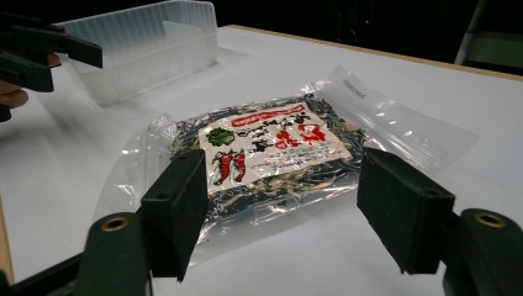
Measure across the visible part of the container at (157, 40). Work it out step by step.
True size ~ 22.2 cm
Edge pixels: (65, 67), (216, 36)
Size in the image = sqrt((216 - 65)**2 + (67 - 36)**2) = 154 px
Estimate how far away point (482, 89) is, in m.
0.322
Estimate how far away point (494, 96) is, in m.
0.306
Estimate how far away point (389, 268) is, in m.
0.162
